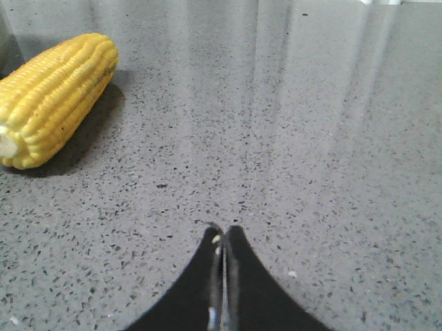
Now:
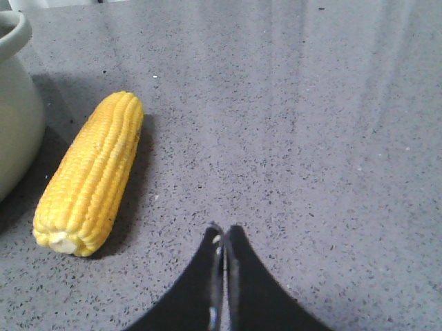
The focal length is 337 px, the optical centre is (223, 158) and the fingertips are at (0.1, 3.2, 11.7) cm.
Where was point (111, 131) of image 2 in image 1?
[79, 53]
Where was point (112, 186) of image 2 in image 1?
[71, 98]
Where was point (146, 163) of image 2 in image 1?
[113, 104]
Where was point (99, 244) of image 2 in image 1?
[45, 153]
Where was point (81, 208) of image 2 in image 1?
[30, 102]
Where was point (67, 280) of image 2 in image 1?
[0, 193]
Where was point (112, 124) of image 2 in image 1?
[82, 49]
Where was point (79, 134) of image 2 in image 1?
[42, 52]
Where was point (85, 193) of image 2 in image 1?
[37, 91]
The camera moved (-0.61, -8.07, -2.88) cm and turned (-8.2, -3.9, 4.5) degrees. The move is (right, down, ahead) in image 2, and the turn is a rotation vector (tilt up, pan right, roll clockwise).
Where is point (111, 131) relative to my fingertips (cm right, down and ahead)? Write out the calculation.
Match in image 1: (79, 53)
Lens distortion: small
Without the rotation = (79, 53) rotated by (8.2, 3.9, -4.5) degrees = (89, 12)
Parallax in y = 12 − 131 = -119 px
Pixels from centre = 12 − 158 = -146 px
Depth = (focal length × move down − pixels from centre × move ahead) / parallax = (337 × (-8.07) − (-146) × (-2.88)) / (-119) = (-2719.59 − 420.48) / (-119) = -3140.07 / (-119) = 26.4 cm
Right of the camera = (x − centre x) × depth / focal length = (111 − 223) × 26.4 / 337 = -8.8 cm
Down from the camera = (y − centre y) × depth / focal length = (131 − 158) × 26.4 / 337 = -2.1 cm
Offset = (right, down, depth) − fingertips = (-8.8, -2.1, 26.4) − (0.1, 3.2, 11.7) = (-8.9, -5.3, 14.7) cm
If I closed now, would that point be between the fingertips? no
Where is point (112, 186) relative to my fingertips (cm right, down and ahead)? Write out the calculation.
Match in image 1: (71, 98)
Lens distortion: small
Without the rotation = (71, 98) rotated by (8.2, 3.9, -4.5) degrees = (87, 61)
Parallax in y = 61 − 186 = -125 px
Pixels from centre = 61 − 158 = -97 px
Depth = (focal length × move down − pixels from centre × move ahead) / parallax = (337 × (-8.07) − (-97) × (-2.88)) / (-125) = (-2719.59 − 279.36) / (-125) = -2998.95 / (-125) = 24.0 cm
Right of the camera = (x − centre x) × depth / focal length = (112 − 223) × 24.0 / 337 = -7.9 cm
Down from the camera = (y − centre y) × depth / focal length = (186 − 158) × 24.0 / 337 = 2.0 cm
Offset = (right, down, depth) − fingertips = (-7.9, 2.0, 24.0) − (0.1, 3.2, 11.7) = (-8.0, -1.2, 12.3) cm
If I closed now, would that point be between the fingertips? no
